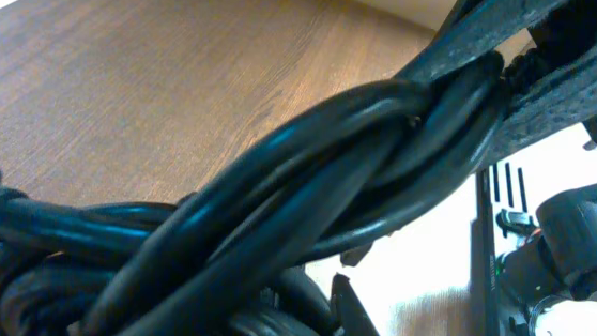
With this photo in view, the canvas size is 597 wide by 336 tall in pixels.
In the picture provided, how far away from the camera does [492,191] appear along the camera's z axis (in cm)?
46.1

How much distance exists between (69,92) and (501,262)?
565mm

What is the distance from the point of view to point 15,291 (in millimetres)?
85

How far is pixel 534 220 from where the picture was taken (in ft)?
1.352

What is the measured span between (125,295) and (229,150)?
1.244 feet

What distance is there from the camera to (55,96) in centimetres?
44.3

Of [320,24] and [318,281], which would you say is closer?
[318,281]

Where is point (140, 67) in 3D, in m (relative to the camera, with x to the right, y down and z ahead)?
(-0.224, -0.143, 0.503)

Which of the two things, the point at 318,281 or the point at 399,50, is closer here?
the point at 318,281

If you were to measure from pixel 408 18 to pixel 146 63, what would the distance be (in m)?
0.548

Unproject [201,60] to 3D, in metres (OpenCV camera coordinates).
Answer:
(-0.148, -0.165, 0.539)

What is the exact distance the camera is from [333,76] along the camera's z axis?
57.8cm

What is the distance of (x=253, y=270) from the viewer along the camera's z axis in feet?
0.213

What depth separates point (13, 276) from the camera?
0.279ft

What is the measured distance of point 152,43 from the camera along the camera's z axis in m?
0.541

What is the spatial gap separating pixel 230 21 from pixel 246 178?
61.5cm

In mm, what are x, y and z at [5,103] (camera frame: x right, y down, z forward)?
(-347, -77, 424)

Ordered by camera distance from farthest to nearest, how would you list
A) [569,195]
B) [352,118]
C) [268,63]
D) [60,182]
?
[268,63]
[60,182]
[569,195]
[352,118]

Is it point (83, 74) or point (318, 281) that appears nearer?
point (318, 281)

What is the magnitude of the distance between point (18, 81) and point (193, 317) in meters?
0.523

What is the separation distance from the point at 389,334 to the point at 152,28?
21.78 inches

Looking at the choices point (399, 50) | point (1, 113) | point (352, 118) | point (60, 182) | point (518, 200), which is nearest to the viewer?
point (352, 118)

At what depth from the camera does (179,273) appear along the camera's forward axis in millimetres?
69
